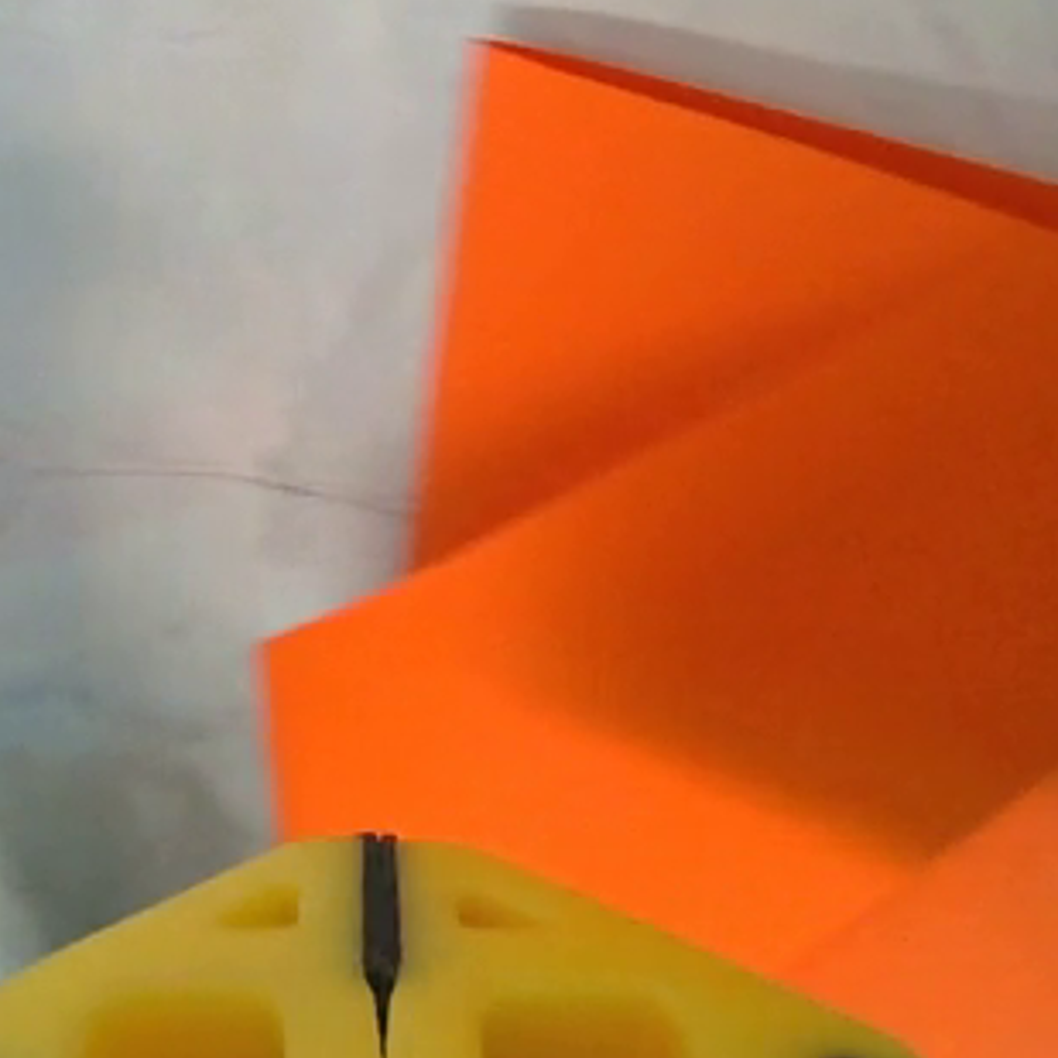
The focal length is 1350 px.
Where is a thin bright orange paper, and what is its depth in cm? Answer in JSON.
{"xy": [772, 659], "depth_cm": 8.8}
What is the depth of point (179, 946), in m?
0.07
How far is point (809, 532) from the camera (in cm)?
8.4
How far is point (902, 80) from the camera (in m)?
0.10
